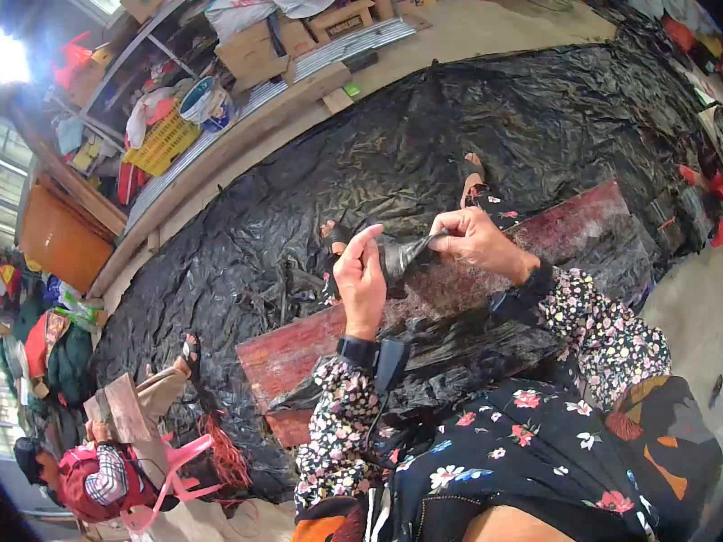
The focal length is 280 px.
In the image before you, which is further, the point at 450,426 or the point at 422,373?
the point at 422,373

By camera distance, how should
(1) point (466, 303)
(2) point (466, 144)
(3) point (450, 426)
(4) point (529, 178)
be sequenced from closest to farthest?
(3) point (450, 426) < (1) point (466, 303) < (4) point (529, 178) < (2) point (466, 144)

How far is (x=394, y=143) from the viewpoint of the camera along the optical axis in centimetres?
102.0

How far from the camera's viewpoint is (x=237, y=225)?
1.180 m

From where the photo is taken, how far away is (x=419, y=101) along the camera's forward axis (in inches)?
40.06

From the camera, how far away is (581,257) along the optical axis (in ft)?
1.324

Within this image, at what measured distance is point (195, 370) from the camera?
3.510 feet

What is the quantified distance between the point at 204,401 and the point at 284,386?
0.867m

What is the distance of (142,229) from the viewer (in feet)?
4.592

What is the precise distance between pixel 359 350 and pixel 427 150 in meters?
0.889

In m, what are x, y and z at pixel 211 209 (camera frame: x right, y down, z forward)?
(-0.769, -0.313, 1.253)

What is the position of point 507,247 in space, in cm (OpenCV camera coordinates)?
(17.4, -2.8, 29.9)

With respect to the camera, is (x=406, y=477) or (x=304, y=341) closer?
(x=406, y=477)

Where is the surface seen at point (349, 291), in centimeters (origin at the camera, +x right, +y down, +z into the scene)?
(-1.5, 2.5, 34.1)

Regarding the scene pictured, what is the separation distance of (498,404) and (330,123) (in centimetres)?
125.5

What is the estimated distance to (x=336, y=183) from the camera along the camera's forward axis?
1.065 meters

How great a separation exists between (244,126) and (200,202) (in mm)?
470

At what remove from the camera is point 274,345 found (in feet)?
1.692

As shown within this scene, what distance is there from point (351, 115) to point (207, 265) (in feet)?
3.198

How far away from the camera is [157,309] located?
4.064 ft

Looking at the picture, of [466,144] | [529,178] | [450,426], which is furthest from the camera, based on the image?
[466,144]

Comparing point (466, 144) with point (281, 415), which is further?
point (466, 144)

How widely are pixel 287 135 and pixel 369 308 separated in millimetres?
1169
